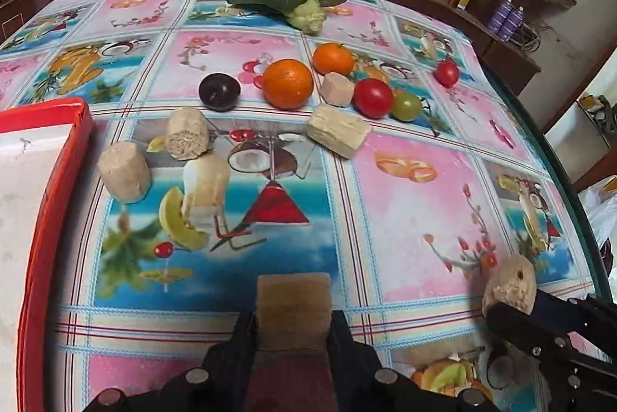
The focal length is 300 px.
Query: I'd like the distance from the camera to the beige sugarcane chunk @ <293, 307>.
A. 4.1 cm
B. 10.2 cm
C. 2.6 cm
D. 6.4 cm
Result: B.
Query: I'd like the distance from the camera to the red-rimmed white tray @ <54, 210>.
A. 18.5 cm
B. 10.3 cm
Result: B.
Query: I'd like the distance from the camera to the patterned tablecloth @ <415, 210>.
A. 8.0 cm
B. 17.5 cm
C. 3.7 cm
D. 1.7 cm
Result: B.
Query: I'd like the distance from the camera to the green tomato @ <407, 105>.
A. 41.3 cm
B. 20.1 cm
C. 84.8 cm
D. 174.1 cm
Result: B.
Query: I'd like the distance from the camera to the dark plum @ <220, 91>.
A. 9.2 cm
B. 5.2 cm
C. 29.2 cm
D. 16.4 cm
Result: D.
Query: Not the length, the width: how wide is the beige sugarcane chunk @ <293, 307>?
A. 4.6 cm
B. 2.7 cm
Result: B.
